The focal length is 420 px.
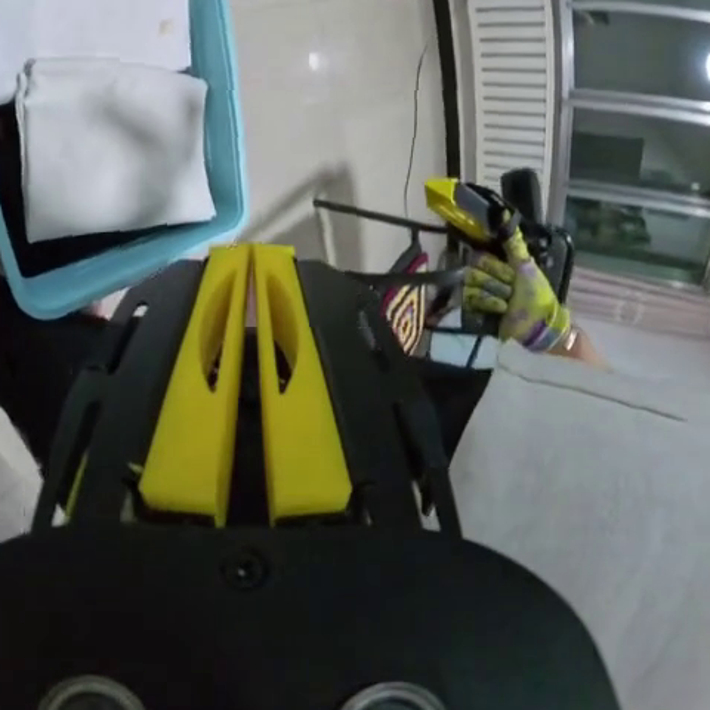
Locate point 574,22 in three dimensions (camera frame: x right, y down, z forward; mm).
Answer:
(1662, -2082, 2072)

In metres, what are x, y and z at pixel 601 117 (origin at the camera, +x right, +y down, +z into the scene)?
(1.902, -1.560, 2.478)

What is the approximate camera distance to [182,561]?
52mm

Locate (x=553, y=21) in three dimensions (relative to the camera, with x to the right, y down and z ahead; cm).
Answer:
(144.9, -201.7, 201.3)

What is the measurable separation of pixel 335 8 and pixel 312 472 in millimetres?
2084

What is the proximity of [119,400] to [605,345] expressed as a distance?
3541 millimetres

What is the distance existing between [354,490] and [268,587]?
2.5cm

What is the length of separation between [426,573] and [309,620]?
1.7 cm

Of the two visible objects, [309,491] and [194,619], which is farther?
[309,491]

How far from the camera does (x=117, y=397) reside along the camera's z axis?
2.85 inches

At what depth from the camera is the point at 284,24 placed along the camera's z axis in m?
1.254

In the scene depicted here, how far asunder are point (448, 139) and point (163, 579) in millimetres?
3445

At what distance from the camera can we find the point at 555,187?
285.6 centimetres

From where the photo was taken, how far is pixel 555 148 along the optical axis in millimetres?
2635

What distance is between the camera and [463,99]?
2.652m

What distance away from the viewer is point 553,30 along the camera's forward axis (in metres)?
2.055

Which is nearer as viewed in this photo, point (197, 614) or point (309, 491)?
point (197, 614)

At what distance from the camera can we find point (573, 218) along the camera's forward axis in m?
3.132

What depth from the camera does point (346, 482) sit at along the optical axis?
0.073 metres
